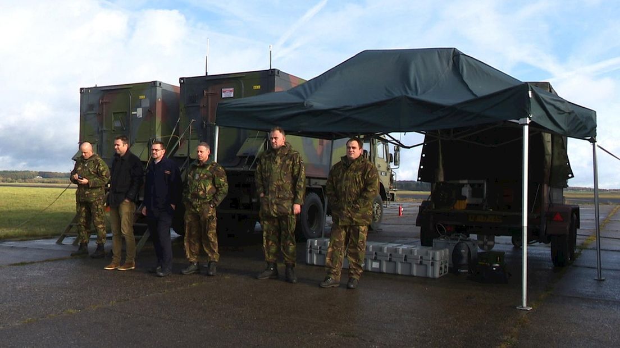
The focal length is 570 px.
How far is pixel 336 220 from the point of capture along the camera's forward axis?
21.8 feet

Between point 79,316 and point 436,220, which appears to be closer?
point 79,316

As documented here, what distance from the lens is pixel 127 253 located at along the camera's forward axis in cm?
776

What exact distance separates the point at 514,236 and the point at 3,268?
720 cm

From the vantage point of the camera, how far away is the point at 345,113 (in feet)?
22.9

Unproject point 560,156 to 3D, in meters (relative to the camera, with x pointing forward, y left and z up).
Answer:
(8.92, -3.94, 0.28)

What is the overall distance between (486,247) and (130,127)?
7.36m

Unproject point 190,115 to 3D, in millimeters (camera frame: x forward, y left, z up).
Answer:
(11391, 2411, 1169)

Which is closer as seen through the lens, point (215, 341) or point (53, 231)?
point (215, 341)

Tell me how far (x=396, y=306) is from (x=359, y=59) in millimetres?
3995

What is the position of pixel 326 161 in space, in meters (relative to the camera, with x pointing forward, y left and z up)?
(12.23, -0.35, 0.27)

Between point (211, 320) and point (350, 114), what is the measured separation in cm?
310

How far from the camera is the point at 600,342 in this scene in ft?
15.2

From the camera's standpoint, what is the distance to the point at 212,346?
430 cm

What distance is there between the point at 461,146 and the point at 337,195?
12.3 feet

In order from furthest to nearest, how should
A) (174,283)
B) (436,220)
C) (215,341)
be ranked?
(436,220)
(174,283)
(215,341)

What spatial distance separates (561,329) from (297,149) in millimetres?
6929

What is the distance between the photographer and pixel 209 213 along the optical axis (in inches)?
279

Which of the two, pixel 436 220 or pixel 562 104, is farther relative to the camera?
pixel 436 220

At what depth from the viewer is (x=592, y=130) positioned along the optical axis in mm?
7824

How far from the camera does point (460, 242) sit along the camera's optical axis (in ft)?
25.9

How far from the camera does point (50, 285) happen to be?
6.49 metres

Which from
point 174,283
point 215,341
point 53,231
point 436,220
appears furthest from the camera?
point 53,231
